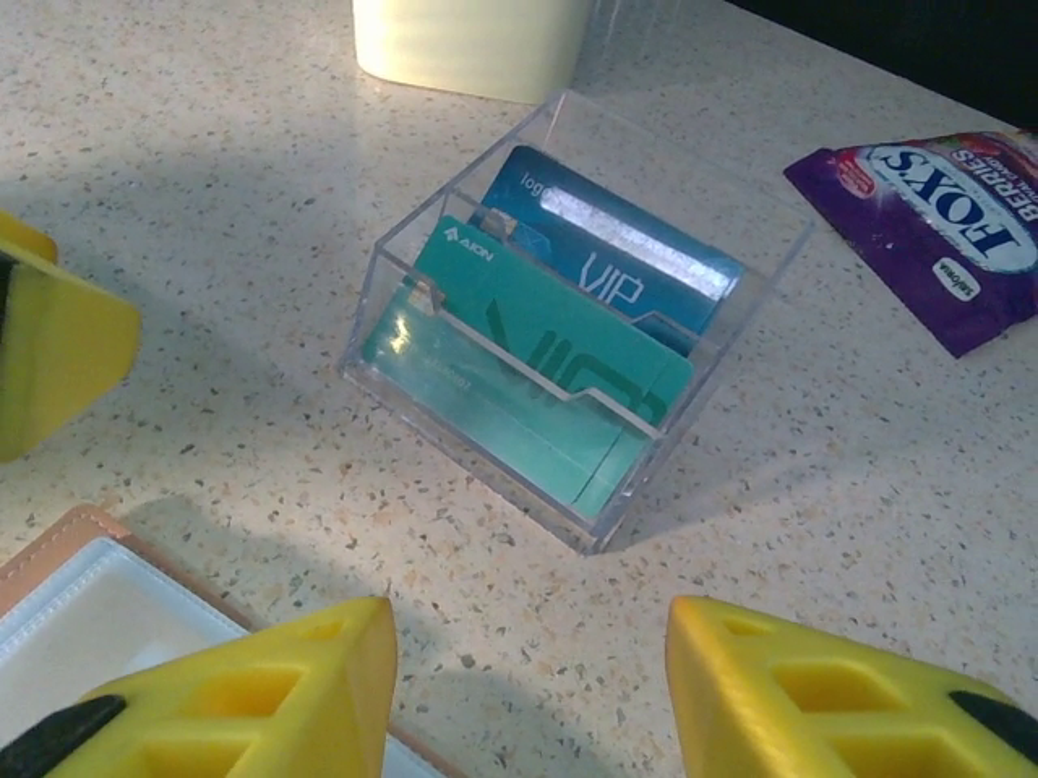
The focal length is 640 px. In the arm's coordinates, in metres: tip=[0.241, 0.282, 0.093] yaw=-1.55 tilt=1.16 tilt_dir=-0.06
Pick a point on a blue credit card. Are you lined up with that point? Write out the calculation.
Blue credit card: pixel (651, 271)
Spot straight below the gripper: (472, 746)
Offset right in the image ≈ 0.045 m
Offset up in the image ≈ 0.125 m
Image right, in the arm's axes = (cos(yaw), sin(yaw)) = (cos(-1.55), sin(-1.55)) = (0.021, -1.000)
Image up, in the arm's axes = (-sin(yaw), cos(yaw)) = (1.000, 0.021)
Move = offset right · image right + offset up · image up = 0.045 · (0.021, -1.000) + 0.125 · (1.000, 0.021) = (0.126, -0.042) m
New position = tip + move = (0.241, 0.282) + (0.126, -0.042) = (0.367, 0.240) m
Distance to move = √(0.126² + (-0.042)²) = 0.133 m
Lined up (within 0.02 m)? 0.133 ≥ 0.02, so no
